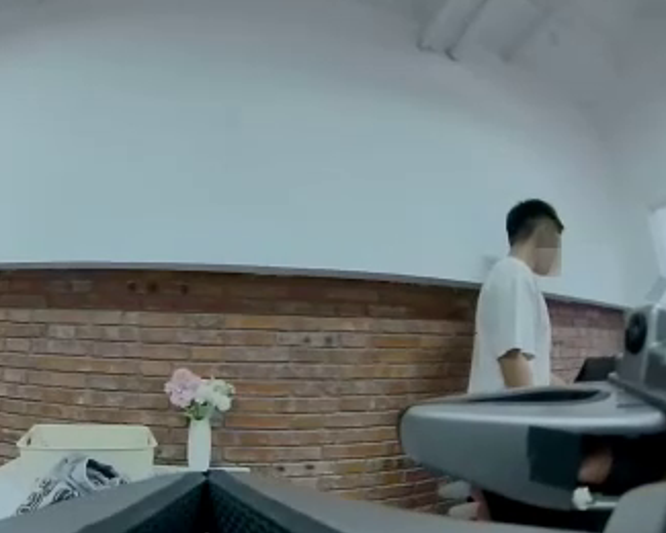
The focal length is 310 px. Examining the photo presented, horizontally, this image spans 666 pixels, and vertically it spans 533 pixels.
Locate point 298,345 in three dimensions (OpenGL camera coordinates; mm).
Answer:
(-115, -279, -1092)

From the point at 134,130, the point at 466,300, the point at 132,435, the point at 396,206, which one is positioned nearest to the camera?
the point at 132,435

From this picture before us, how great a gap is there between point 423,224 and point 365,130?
42.4 centimetres

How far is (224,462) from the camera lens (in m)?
0.868

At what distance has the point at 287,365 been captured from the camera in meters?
1.056

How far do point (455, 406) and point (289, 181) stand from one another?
1.056 metres

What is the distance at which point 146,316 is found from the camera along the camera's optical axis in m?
0.906

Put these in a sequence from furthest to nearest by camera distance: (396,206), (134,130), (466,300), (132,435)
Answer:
(466,300) > (396,206) > (134,130) > (132,435)

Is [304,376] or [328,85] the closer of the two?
[304,376]

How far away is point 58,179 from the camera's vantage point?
2.567 ft

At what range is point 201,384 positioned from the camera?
0.827m

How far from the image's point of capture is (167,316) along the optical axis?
93.5cm

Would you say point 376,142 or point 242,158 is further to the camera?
point 376,142

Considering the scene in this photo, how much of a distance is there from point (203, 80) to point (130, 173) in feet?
1.624

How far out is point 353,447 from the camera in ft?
3.501

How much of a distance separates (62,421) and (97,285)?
20.29 inches

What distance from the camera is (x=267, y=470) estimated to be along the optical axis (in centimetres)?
91.8

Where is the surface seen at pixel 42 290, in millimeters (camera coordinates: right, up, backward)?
(-1008, -39, -771)

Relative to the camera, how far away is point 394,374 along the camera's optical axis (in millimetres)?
1217

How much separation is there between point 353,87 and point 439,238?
2.319ft

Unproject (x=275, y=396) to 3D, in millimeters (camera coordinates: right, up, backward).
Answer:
(-178, -448, -1006)

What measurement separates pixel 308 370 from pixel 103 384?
2.413 feet

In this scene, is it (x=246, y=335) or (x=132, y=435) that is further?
(x=246, y=335)
